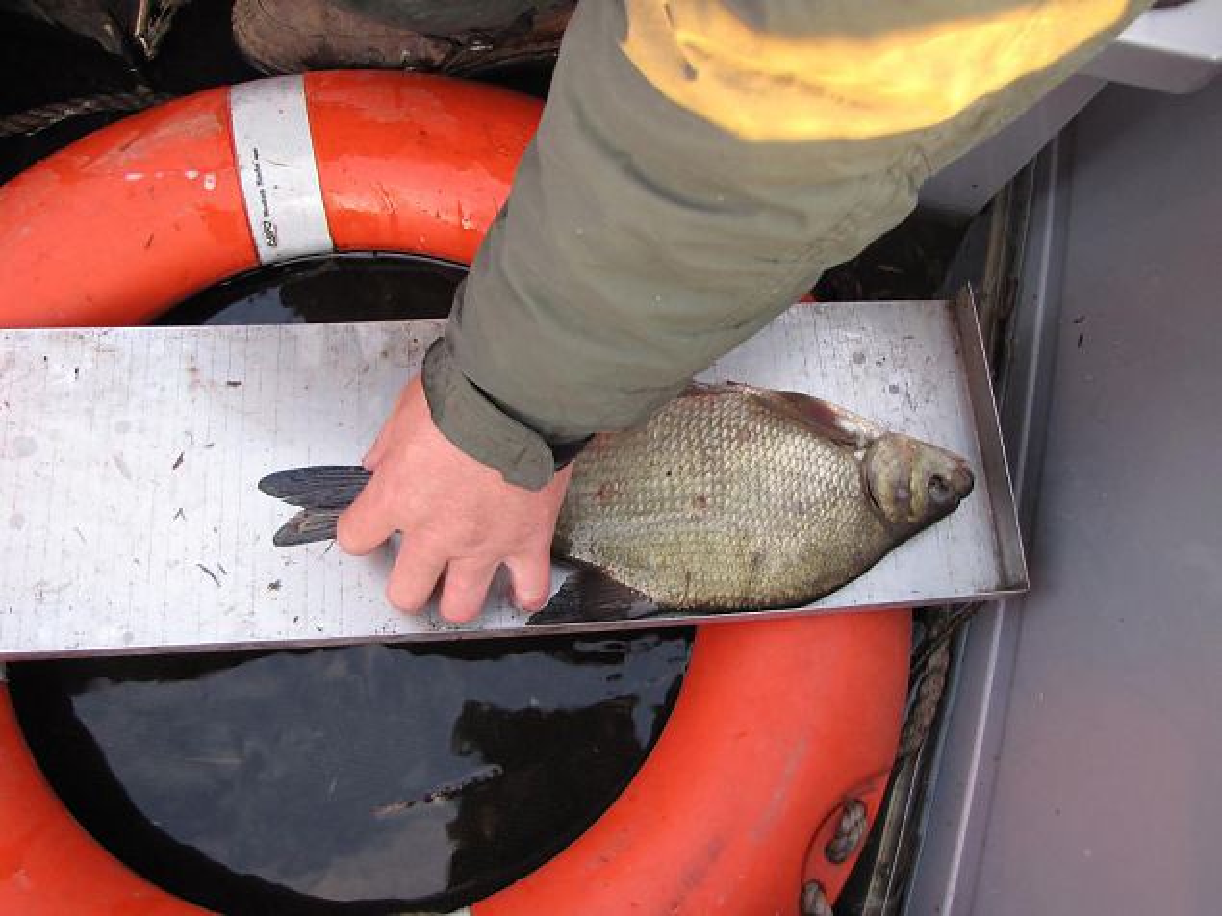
open gripper how much for the label on life buoy at (x=278, y=168)? Reply in plain English. Just about 5.0 centimetres.
